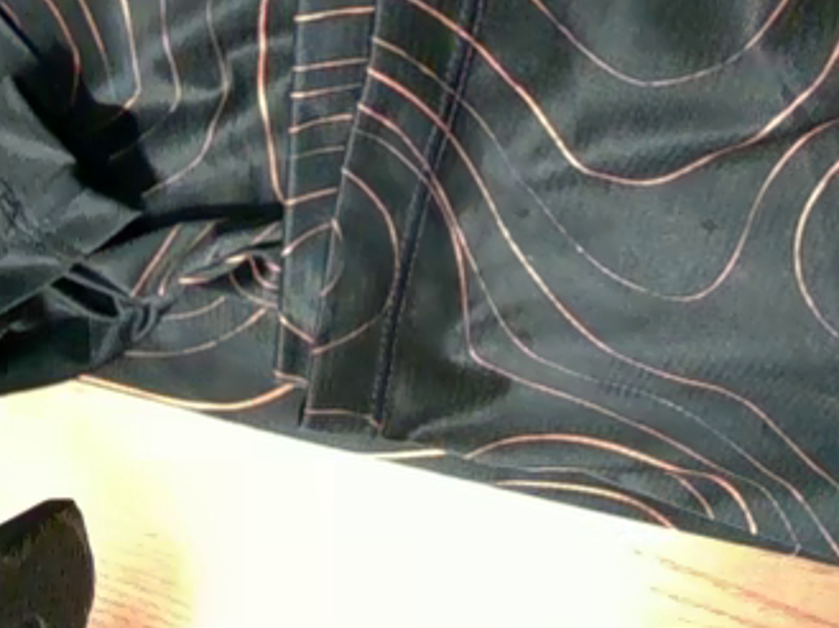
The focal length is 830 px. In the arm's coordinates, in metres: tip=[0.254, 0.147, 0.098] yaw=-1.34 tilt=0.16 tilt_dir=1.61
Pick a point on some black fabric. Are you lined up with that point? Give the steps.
Black fabric: pixel (677, 164)
Where the gripper would land: (566, 230)
Error right in the picture ≈ 0.024 m
Error up in the picture ≈ 0.018 m
Picture right, in the arm's axes = (cos(yaw), sin(yaw)) = (cos(-1.34), sin(-1.34)) = (0.229, -0.973)
Picture up, in the arm's axes = (-sin(yaw), cos(yaw)) = (0.973, 0.229)
Move = error right × picture right + error up × picture up = 0.024 × (0.229, -0.973) + 0.018 × (0.973, 0.229) = (0.023, -0.019) m
New position = tip + move = (0.254, 0.147) + (0.023, -0.019) = (0.277, 0.128) m
Length of the move = √(0.023² + (-0.019)²) = 0.030 m
Lined up (within 0.02 m)? 0.030 ≥ 0.02, so no
